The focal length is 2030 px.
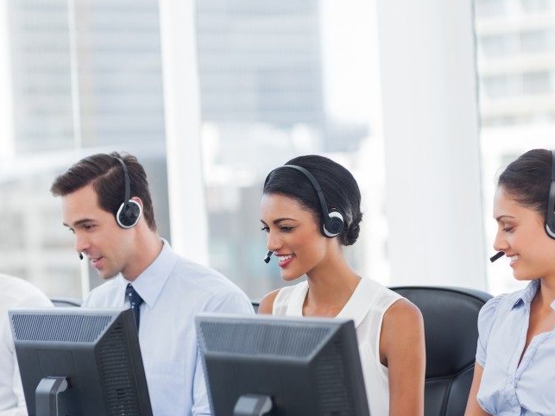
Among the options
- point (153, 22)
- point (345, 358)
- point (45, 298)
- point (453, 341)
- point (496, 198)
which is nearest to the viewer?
point (345, 358)

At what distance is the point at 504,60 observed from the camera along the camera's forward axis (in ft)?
22.5

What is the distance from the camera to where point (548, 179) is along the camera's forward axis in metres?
3.99

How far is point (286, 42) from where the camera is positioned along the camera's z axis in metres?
8.43

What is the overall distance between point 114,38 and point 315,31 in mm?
1416

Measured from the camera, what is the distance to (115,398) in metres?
4.07

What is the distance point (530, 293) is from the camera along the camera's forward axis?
4.26 meters

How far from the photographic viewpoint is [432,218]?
712 centimetres

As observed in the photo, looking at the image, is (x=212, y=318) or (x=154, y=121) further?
(x=154, y=121)

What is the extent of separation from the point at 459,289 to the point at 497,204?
992 mm

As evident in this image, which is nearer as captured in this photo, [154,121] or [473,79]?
[473,79]

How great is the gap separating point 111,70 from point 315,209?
476cm

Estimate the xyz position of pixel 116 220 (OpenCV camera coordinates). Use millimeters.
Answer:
(-433, 33, 5441)

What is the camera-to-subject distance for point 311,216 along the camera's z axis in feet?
15.3

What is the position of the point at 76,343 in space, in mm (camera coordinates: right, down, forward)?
(-410, 277, 4128)

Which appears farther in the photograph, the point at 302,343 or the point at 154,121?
the point at 154,121

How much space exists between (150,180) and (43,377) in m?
4.82

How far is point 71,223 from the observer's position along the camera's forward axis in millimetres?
5496

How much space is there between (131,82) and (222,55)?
598 millimetres

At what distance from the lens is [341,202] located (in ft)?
15.3

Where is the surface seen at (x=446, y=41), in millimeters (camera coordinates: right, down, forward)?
(590, -580, 7128)

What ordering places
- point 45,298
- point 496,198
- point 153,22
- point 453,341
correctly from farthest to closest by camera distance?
point 153,22, point 45,298, point 453,341, point 496,198

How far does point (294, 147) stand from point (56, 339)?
433cm
